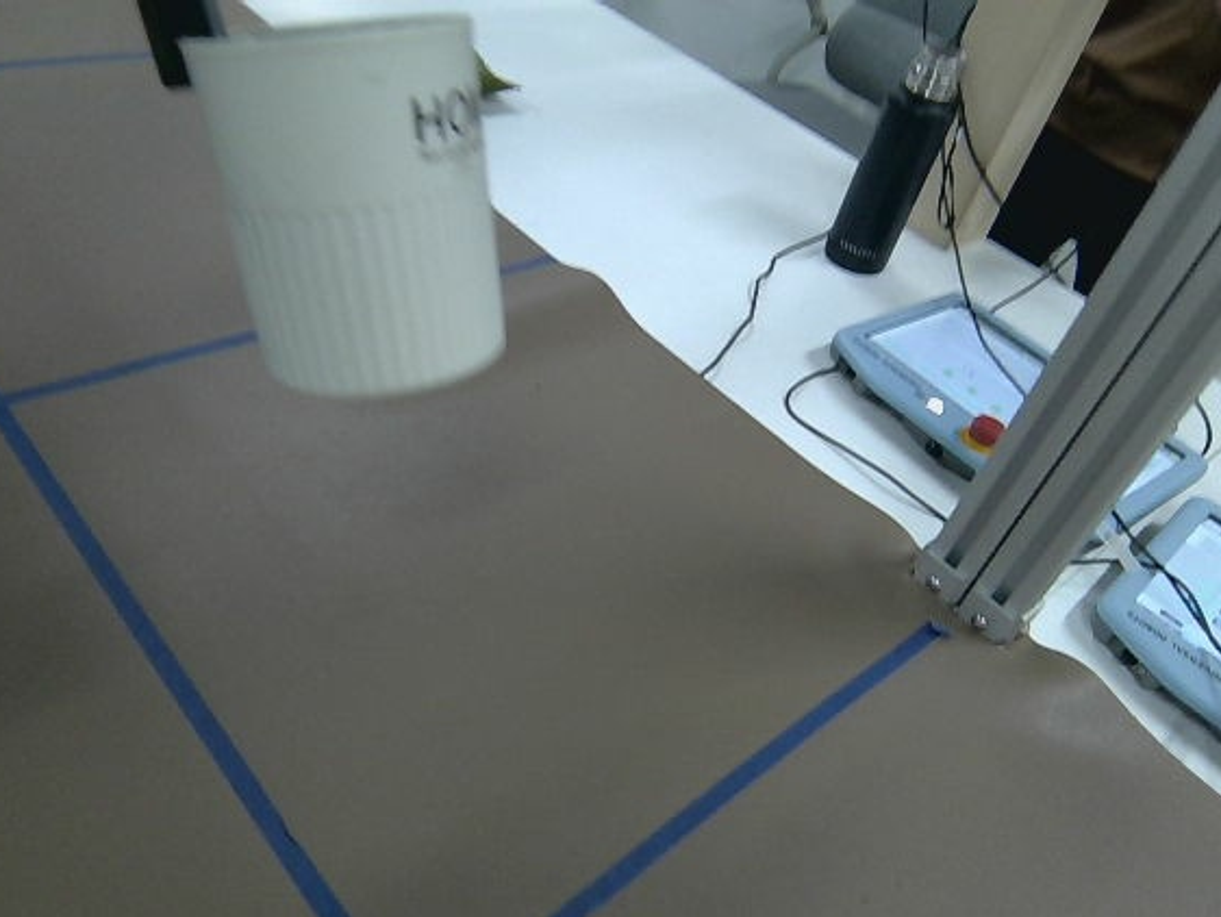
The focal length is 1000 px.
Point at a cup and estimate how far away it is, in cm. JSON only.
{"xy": [350, 270], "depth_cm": 30.7}
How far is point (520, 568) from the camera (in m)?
0.52
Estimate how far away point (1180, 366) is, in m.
0.44
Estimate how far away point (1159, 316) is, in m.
0.44
